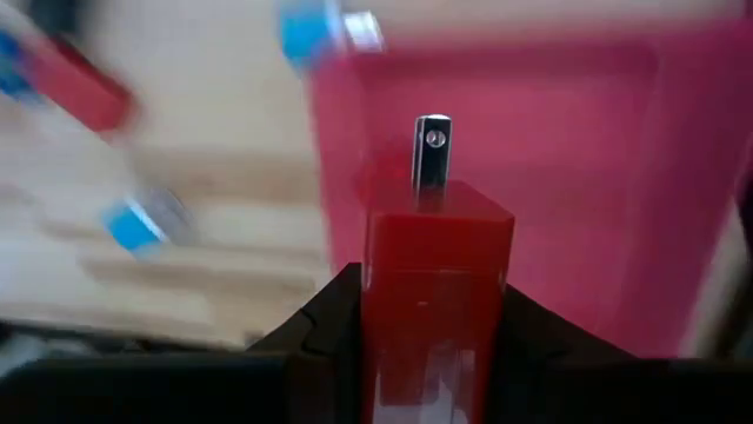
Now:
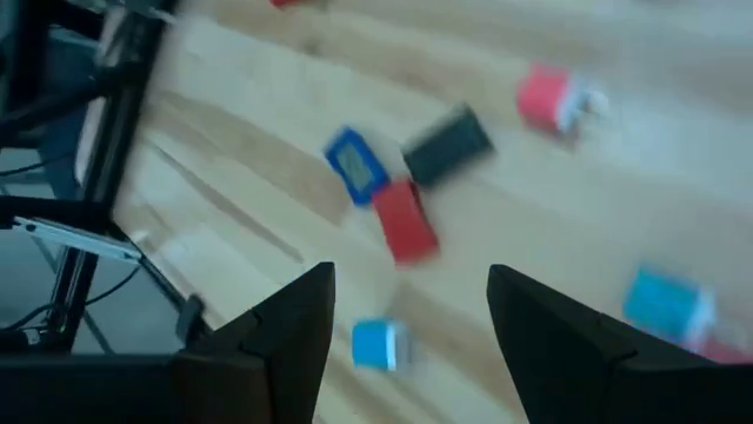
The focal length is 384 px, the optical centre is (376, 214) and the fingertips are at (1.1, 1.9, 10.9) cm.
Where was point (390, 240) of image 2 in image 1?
[81, 119]
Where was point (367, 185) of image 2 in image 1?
[7, 66]
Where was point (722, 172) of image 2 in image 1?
out of view
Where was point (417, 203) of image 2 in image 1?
[74, 60]
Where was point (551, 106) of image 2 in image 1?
out of view
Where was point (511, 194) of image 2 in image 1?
out of view
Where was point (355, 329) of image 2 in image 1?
[111, 224]
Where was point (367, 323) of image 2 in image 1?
[123, 214]
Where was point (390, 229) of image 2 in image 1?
[71, 106]
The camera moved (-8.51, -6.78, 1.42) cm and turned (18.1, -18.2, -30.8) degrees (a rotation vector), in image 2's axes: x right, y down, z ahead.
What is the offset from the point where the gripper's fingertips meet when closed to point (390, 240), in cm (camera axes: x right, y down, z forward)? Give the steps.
In image 1: (81, 119)
Lens distortion: small
Corrected for the turn = (81, 119) rotated by (-18.1, 18.2, 30.8) degrees = (290, 161)
Shift in x = 290 − 390 = -100 px
Pixels from centre = 290 − 376 = -86 px
Depth = (focal length × move right − pixels from centre × move ahead) ÷ shift = (384 × (-8.51) − (-86) × 1.42) ÷ (-100) = (-3267.84 − (-122.12)) ÷ (-100) = -3145.72 ÷ (-100) = 31.5 cm
Right of the camera = (x − centre x) × depth ÷ focal length = (390 − 376) × 31.5 ÷ 384 = 1.1 cm
Down from the camera = (y − centre y) × depth ÷ focal length = (240 − 214) × 31.5 ÷ 384 = 2.1 cm
From the fingertips = (right, down, depth) − fingertips = (1.1, 2.1, 31.5) − (1.1, 1.9, 10.9) = (0.0, 0.2, 20.6) cm
Between the fingers? no
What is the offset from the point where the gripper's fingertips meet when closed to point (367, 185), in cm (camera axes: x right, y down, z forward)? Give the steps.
In image 1: (7, 66)
Lens distortion: small
Corrected for the turn = (7, 66) rotated by (-18.1, 18.2, 30.8) degrees = (273, 108)
Shift in x = 273 − 367 = -94 px
Pixels from centre = 273 − 376 = -103 px
Depth = (focal length × move right − pixels from centre × move ahead) ÷ shift = (384 × (-8.51) − (-103) × 1.42) ÷ (-94) = (-3267.84 − (-146.26)) ÷ (-94) = -3121.58 ÷ (-94) = 33.2 cm
Right of the camera = (x − centre x) × depth ÷ focal length = (367 − 376) × 33.2 ÷ 384 = -0.8 cm
Down from the camera = (y − centre y) × depth ÷ focal length = (185 − 214) × 33.2 ÷ 384 = -2.5 cm
From the fingertips = (right, down, depth) − fingertips = (-0.8, -2.5, 33.2) − (1.1, 1.9, 10.9) = (-1.9, -4.4, 22.3) cm
Between the fingers? no
